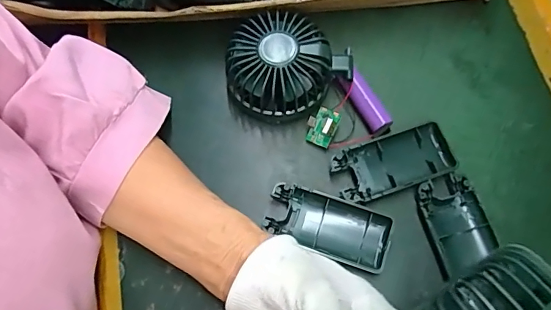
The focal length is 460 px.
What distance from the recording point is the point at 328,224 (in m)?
0.344

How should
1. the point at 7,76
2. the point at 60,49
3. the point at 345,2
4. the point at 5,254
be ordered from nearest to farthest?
the point at 5,254 → the point at 7,76 → the point at 60,49 → the point at 345,2

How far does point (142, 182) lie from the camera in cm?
31.5

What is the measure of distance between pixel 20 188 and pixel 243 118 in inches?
7.20

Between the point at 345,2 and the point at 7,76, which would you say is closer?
the point at 7,76

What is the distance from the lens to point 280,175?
375mm

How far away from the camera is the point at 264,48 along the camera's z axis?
14.19 inches

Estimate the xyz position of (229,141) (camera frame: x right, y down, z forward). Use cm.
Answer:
(-3.9, -1.1, 39.1)

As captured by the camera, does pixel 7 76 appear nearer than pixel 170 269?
Yes

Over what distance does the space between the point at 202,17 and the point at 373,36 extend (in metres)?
0.158

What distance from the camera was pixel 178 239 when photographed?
311 mm

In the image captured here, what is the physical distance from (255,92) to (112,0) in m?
0.150

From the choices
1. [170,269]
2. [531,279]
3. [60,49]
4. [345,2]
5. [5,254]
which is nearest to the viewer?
[531,279]

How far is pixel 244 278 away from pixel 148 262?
10.2cm

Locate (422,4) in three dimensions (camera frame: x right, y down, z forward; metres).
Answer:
(0.134, -0.137, 0.419)

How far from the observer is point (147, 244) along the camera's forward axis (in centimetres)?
32.5

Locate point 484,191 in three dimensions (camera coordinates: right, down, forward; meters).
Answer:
(0.164, 0.028, 0.362)

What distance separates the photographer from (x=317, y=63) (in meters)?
0.359

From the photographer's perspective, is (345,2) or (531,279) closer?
(531,279)

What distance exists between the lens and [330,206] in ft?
1.141

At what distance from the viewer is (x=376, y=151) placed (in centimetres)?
36.9

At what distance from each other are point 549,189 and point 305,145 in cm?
19.5
